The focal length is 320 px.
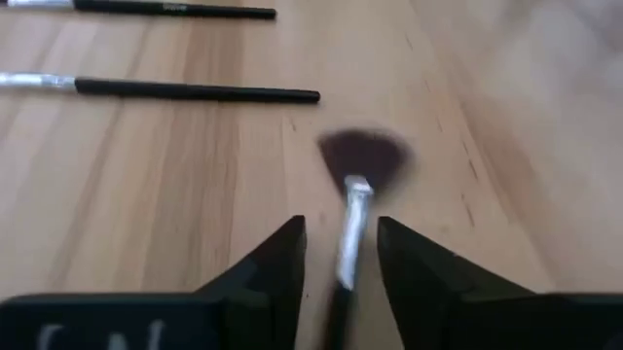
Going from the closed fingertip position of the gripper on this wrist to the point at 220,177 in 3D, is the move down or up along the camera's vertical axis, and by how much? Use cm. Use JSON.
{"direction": "up", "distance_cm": 1.9}

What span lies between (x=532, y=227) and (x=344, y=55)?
119 mm

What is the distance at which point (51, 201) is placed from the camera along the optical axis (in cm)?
10.4

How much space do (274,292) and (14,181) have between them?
0.107m

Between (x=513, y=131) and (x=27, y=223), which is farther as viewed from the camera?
(x=513, y=131)

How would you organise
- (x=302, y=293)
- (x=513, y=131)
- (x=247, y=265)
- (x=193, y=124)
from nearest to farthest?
(x=247, y=265) < (x=302, y=293) < (x=193, y=124) < (x=513, y=131)

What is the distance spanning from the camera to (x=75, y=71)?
137mm

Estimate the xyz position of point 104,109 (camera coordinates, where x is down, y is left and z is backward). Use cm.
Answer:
(-2.8, 8.6, -12.8)

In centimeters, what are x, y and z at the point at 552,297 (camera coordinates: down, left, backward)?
(1.5, -2.9, -3.8)

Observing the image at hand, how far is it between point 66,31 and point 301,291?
0.166 meters

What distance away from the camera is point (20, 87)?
0.128 m

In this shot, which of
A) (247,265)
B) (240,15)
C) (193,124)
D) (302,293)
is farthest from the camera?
(240,15)

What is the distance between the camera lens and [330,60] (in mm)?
164

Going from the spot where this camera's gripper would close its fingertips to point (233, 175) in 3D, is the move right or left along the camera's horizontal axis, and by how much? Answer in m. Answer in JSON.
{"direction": "left", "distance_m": 0.041}

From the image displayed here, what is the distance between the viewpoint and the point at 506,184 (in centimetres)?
13.4

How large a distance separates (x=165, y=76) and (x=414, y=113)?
4.59 inches

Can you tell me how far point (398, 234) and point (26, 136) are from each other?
137 mm

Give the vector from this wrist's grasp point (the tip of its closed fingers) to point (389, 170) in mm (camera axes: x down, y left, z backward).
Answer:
(-22, -21, -20)

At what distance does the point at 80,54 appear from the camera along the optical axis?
0.469 feet

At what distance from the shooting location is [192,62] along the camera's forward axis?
0.492ft

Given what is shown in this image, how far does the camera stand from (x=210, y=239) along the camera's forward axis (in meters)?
0.104

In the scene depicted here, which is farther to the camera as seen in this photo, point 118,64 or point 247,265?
point 118,64

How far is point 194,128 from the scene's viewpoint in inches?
5.05

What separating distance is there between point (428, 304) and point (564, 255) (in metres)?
0.085

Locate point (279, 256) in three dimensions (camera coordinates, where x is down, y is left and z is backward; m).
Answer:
(0.019, 0.008, -0.075)

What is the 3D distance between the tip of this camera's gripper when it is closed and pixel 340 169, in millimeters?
28
